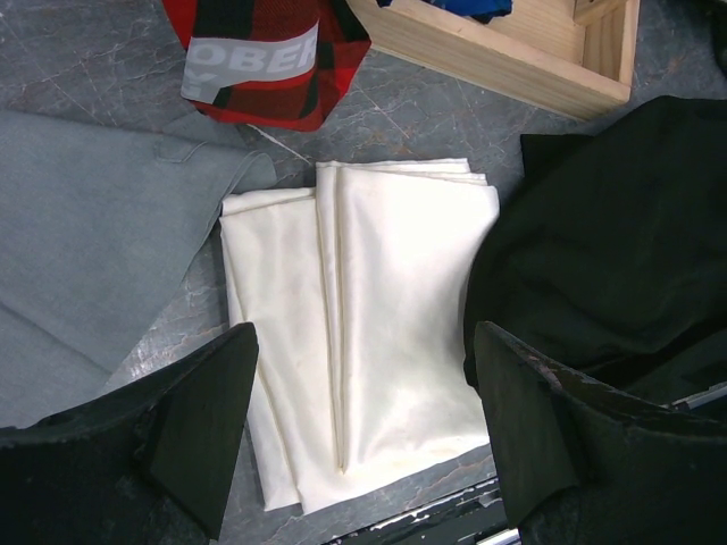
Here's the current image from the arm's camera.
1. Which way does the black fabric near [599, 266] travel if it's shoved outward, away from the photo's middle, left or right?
right
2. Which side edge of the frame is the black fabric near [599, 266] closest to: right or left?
right
